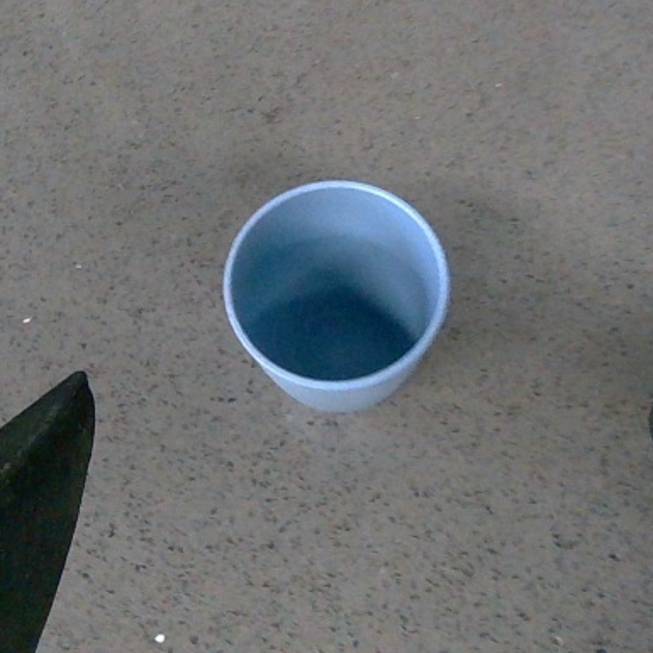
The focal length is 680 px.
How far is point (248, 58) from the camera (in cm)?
42.3
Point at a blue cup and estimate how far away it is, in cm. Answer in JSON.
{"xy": [334, 272], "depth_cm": 30.4}
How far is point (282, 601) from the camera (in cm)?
27.8
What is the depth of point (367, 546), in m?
0.287
